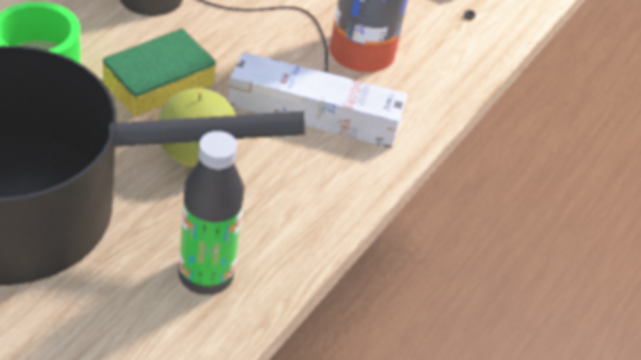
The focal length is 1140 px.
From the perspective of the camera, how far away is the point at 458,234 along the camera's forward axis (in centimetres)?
240.6

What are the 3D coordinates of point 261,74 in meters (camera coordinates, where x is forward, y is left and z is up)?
(1.186, 0.061, 0.110)

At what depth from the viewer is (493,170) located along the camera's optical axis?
255.3 centimetres

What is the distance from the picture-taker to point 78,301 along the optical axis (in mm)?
1003

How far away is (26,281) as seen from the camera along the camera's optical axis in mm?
1006

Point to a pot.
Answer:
(17, 148)

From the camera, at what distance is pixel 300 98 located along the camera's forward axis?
3.854ft

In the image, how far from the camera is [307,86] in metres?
1.182

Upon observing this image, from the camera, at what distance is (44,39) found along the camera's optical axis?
123.8cm

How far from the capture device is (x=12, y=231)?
0.952 metres

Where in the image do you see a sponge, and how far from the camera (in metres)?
(158,71), 1.178 metres
